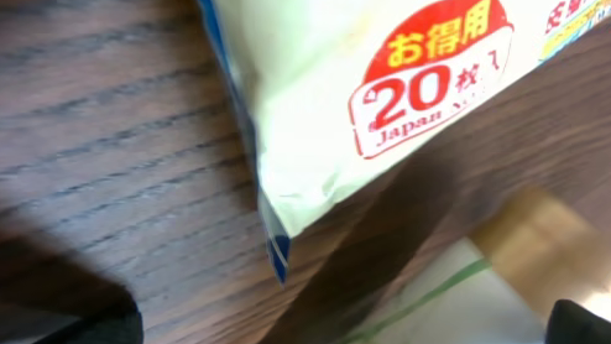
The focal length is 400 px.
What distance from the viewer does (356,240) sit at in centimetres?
13.8

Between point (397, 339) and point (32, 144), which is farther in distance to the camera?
point (397, 339)

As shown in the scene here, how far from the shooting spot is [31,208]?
0.07 meters

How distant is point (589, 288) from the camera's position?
11.4 cm

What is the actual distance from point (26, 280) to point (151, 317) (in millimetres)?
32

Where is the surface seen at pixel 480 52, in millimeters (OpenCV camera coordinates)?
(37, -25, 81)

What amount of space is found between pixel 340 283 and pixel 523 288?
6.2 centimetres

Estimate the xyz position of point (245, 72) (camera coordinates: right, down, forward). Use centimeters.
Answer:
(-0.9, -1.6, 6.6)

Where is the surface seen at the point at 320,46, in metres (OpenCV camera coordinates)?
(0.003, -0.020, 0.064)

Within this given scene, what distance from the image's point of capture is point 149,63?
72mm

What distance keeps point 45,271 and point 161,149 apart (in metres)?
0.03

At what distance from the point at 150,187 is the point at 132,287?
1.08 inches

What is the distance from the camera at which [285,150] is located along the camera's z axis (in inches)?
3.04

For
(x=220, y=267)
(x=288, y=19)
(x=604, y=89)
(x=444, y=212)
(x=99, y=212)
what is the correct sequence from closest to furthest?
(x=288, y=19) < (x=99, y=212) < (x=220, y=267) < (x=444, y=212) < (x=604, y=89)

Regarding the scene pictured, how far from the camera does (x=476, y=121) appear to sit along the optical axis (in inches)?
5.55

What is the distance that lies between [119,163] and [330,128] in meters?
0.04

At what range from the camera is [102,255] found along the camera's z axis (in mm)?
87

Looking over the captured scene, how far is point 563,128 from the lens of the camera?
19.0 centimetres

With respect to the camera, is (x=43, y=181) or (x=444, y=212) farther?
(x=444, y=212)

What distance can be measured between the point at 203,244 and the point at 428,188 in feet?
0.28

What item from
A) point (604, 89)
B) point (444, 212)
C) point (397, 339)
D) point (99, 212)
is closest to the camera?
point (99, 212)

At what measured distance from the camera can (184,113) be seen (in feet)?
0.26

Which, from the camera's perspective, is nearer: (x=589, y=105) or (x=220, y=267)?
(x=220, y=267)
